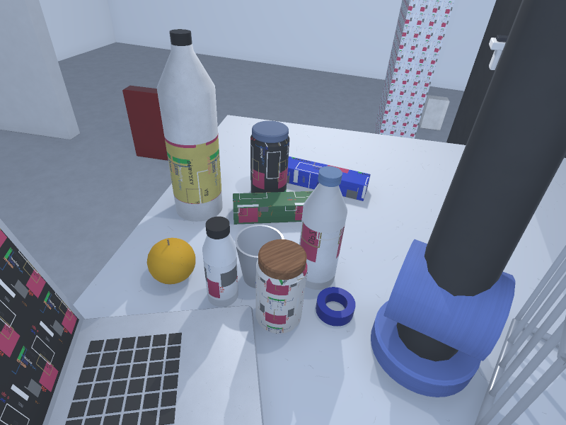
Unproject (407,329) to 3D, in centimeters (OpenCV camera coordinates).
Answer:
(14.9, 13.9, 43.9)

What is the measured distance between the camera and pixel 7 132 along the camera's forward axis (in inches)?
88.79

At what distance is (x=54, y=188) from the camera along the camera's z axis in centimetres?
181.4

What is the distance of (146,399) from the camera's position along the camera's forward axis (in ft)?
1.33

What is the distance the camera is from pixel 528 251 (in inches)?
25.80

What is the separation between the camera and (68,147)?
2.15 m

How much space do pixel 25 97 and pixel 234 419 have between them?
2.39 metres

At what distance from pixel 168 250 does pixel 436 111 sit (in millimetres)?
2465

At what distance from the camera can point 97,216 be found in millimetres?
1661

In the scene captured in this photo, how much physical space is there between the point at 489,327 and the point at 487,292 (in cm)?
3.4

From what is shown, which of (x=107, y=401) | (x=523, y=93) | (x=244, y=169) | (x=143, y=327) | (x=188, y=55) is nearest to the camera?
(x=523, y=93)

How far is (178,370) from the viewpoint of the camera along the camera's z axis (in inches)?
17.11

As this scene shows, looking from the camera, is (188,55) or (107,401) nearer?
(107,401)

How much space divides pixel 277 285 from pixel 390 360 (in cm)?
16.4

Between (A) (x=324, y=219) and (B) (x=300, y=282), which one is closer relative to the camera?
(B) (x=300, y=282)

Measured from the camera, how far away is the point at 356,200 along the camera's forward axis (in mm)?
753

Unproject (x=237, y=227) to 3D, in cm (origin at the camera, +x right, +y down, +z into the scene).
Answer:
(-8.3, 2.8, 66.7)

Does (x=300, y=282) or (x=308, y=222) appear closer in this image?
(x=300, y=282)

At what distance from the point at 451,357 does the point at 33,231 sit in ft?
5.55

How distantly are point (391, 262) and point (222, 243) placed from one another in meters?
0.30

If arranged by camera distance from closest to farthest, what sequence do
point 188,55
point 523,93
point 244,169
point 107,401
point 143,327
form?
point 523,93 → point 107,401 → point 143,327 → point 188,55 → point 244,169

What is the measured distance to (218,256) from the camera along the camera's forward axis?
0.47 m

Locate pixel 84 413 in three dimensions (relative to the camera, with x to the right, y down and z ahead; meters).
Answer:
(-0.212, 0.214, 0.392)
